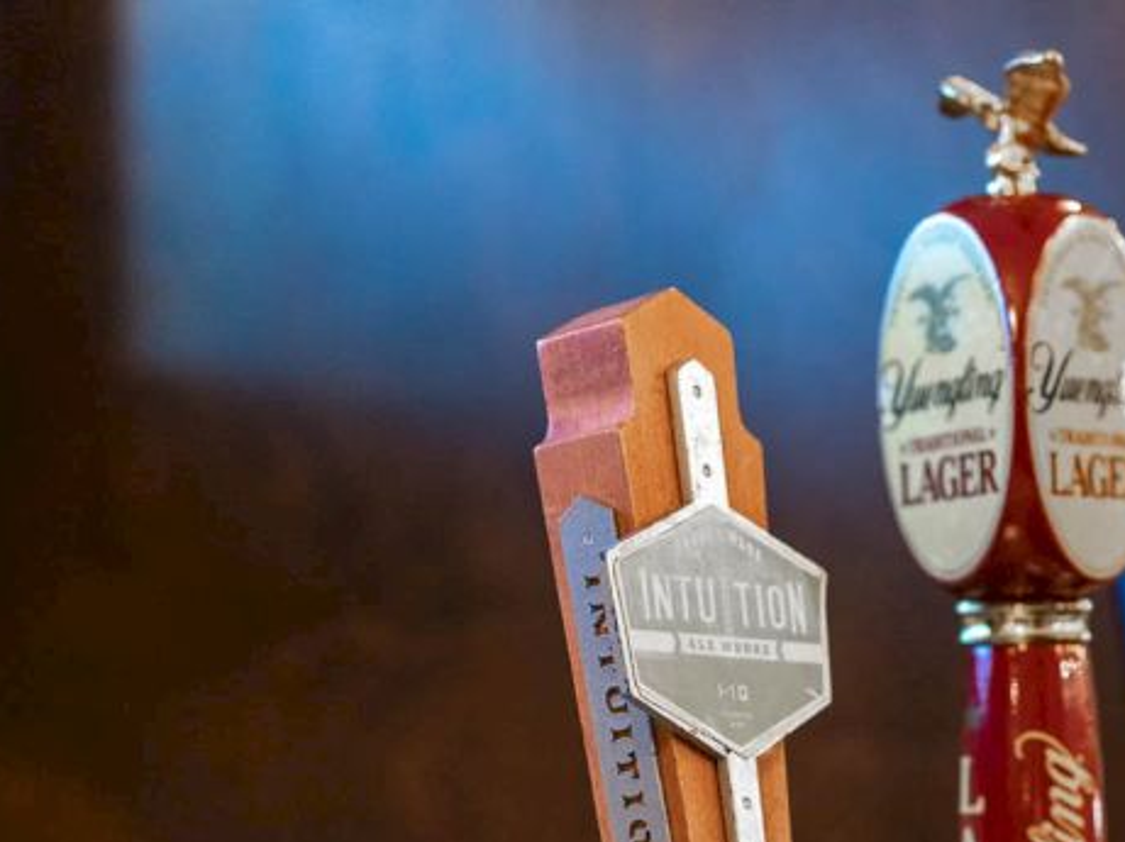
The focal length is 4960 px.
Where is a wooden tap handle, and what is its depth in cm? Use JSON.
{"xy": [677, 831], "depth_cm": 126.1}
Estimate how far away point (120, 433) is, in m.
1.62
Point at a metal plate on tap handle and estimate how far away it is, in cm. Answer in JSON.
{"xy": [721, 628], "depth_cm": 127.6}
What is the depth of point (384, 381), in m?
1.63
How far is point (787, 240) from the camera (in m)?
1.69
